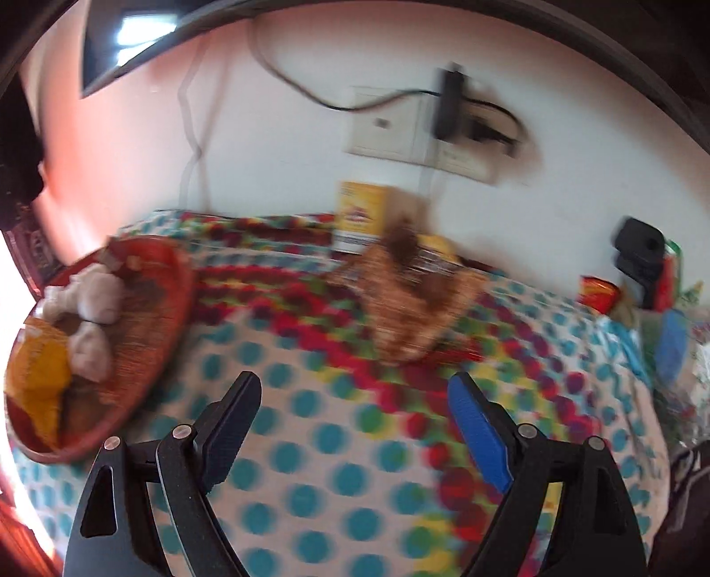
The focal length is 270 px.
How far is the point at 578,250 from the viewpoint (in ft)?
0.874

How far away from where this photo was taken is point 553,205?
24.8 centimetres

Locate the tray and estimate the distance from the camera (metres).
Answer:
(175, 284), 0.273 metres

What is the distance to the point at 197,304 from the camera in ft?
0.841

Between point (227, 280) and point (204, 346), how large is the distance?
0.362ft

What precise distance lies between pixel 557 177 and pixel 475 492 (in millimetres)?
324

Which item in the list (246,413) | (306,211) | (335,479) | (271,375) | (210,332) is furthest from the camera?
(306,211)

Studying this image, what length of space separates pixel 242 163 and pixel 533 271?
1.429ft

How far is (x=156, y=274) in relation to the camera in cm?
28.5

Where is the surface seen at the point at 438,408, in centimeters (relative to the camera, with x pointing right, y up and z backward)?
(6.6, -8.3, -19.5)

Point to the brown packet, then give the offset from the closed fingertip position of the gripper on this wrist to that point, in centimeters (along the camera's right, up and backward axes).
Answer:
[408,302], offset (4.2, 3.6, -8.3)

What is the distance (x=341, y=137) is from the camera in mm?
279

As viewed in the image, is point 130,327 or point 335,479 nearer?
point 335,479

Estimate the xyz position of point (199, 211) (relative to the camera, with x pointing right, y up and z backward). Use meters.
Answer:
(-0.280, 0.162, -0.416)

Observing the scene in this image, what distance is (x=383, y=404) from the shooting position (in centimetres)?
19.7

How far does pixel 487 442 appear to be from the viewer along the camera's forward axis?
0.071 m

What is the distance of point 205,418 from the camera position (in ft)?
0.245

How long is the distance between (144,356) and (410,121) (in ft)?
1.174

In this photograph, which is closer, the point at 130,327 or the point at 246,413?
the point at 246,413
